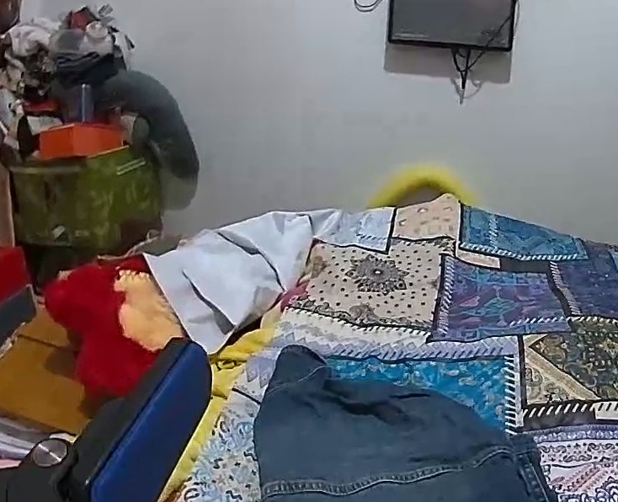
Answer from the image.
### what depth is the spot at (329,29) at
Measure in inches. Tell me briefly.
63.8 inches.

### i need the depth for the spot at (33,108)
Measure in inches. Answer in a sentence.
The camera is 65.9 inches from the spot at (33,108).

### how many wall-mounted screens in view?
just one

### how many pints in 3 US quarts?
6 pints

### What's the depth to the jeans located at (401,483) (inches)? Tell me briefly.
Approximately 16.1 inches.

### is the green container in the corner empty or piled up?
It's piled high, with stuff stacked well above the rim.

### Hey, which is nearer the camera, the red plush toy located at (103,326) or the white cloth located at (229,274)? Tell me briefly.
The red plush toy, by the look of it.

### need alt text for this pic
A bed with a patchwork-print cover and dark blue denim on top, in a cluttered room with a screen on the wall.

